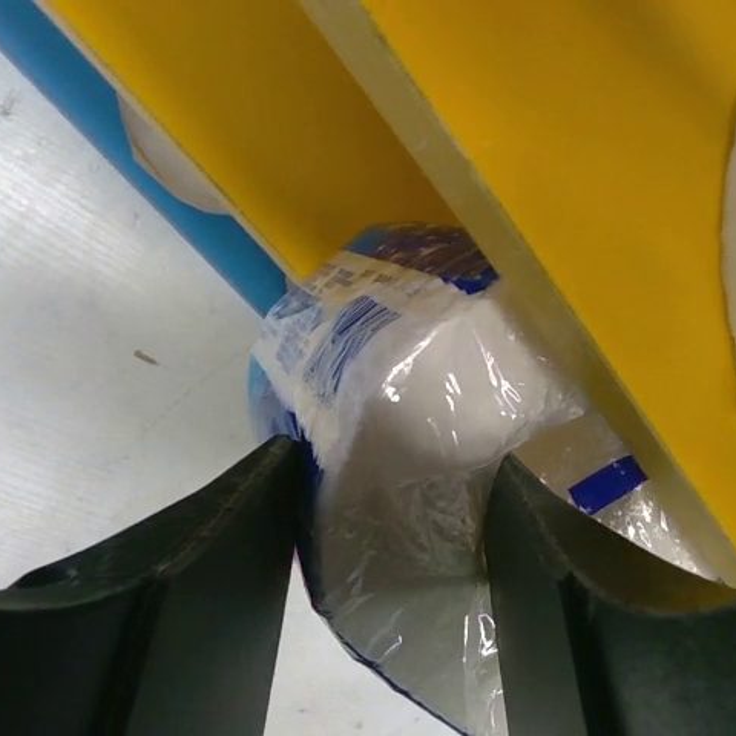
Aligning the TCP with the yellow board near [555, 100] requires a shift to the right.
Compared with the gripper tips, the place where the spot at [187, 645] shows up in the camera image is lower.
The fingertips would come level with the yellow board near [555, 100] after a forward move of 7 millimeters.
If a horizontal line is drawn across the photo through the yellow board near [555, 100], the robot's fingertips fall below it.
